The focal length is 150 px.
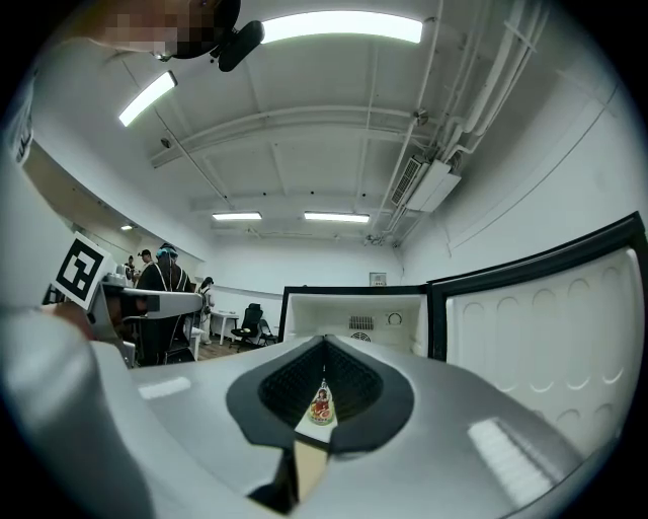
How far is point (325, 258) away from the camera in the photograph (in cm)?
426.1

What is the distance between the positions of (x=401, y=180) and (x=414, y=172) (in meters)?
0.290

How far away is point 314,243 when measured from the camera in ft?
14.418

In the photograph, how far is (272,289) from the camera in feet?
13.298

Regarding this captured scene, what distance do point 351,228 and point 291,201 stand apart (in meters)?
1.749

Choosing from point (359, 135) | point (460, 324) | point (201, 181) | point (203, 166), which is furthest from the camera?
point (201, 181)

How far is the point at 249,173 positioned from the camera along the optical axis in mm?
2655

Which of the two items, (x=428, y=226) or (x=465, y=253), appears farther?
(x=428, y=226)

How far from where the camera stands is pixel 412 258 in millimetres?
3533

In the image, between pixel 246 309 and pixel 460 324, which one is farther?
pixel 246 309

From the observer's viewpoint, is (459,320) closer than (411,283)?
Yes

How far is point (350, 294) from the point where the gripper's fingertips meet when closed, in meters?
0.290

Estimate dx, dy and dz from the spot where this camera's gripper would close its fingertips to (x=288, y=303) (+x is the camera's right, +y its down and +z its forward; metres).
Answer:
(-0.104, 0.083, 0.339)

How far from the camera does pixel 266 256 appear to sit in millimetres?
4321

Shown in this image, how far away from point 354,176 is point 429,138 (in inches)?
56.06

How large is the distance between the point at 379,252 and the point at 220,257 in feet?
16.170

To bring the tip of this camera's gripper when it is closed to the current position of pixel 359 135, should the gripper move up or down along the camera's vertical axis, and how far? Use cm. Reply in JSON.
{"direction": "up", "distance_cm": 176.8}

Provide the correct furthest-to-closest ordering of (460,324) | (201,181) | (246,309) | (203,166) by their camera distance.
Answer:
(246,309) > (201,181) > (203,166) > (460,324)

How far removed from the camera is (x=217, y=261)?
170.04 inches

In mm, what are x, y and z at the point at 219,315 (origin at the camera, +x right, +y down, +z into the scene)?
(-2723, 1476, 3357)

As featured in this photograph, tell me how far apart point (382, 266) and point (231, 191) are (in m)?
4.332

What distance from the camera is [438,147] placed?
1.497 meters

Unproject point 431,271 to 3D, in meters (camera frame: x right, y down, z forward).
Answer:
(2.150, 0.252, 2.701)

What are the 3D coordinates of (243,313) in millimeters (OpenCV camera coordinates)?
(-2288, 1554, 3879)

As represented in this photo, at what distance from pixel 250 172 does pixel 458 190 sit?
380.3 cm

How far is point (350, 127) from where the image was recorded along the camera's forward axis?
5.546 ft

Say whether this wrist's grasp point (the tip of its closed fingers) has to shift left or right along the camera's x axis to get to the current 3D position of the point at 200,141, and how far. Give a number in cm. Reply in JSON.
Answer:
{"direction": "left", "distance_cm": 220.1}
